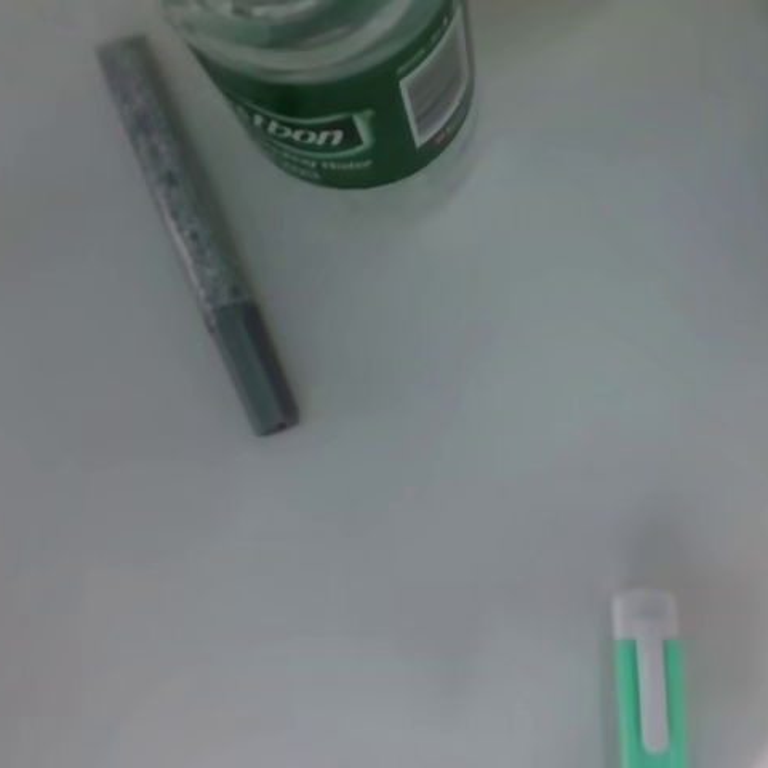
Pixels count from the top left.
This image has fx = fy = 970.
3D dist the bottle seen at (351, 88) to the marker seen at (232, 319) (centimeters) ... 8.0
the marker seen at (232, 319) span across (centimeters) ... 1.2
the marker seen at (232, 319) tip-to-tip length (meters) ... 0.111
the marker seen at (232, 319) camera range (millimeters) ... 240
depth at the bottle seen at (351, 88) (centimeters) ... 18.0
